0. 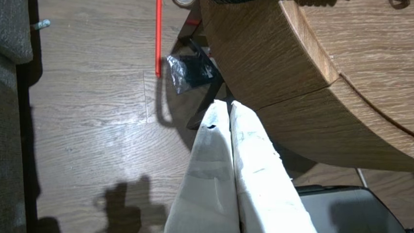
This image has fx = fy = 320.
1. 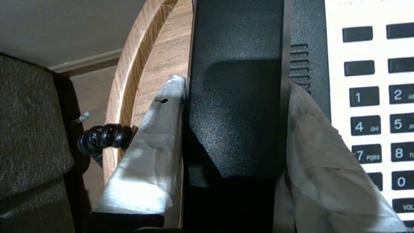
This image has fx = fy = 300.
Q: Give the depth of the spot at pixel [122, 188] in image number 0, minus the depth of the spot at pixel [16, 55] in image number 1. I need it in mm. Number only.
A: 173
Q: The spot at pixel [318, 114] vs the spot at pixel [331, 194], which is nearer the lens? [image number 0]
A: spot at pixel [318, 114]
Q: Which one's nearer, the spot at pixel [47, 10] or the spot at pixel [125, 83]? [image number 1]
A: spot at pixel [125, 83]
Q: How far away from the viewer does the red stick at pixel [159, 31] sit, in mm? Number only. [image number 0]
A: 836
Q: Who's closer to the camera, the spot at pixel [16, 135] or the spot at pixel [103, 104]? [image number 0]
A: spot at pixel [16, 135]
